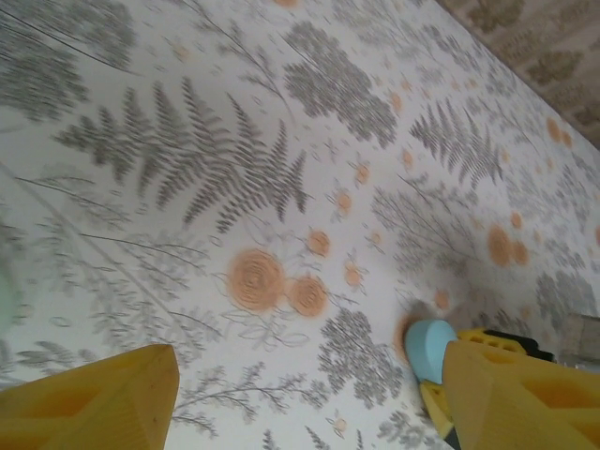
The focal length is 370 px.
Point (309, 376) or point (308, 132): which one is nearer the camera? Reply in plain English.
In the depth comparison of point (309, 376) and point (308, 132), the closer one is point (309, 376).
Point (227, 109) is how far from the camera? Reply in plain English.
The distance between the lens and point (227, 109) is 25.3 cm.
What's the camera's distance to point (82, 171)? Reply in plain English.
The distance between the lens and point (82, 171) is 19.7 cm.
